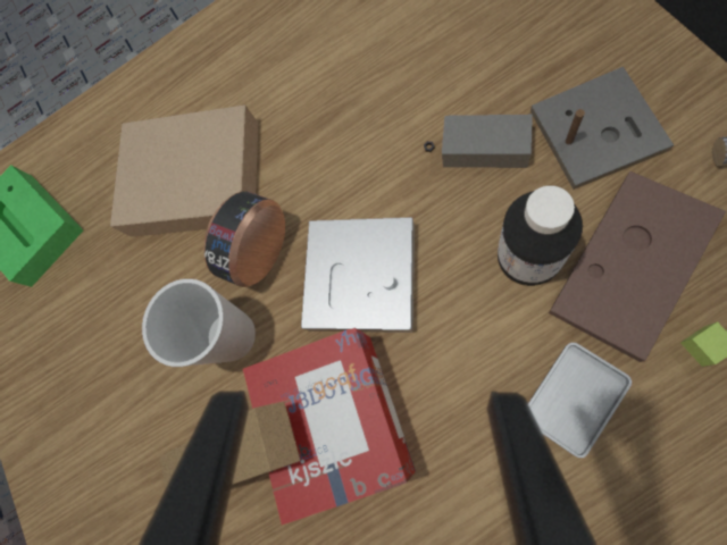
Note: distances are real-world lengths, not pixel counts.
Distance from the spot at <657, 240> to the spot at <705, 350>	9.5 cm
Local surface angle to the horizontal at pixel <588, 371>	0°
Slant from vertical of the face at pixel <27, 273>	1°
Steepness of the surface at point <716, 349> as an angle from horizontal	0°
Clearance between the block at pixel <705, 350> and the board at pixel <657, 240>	1.9 cm
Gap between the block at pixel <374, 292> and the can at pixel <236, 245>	2.4 cm
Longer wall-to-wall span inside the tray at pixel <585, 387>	7.4 cm
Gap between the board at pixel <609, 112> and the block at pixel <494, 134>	1.0 cm
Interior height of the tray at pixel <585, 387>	0.8 cm
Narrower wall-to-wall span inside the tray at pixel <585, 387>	5.2 cm
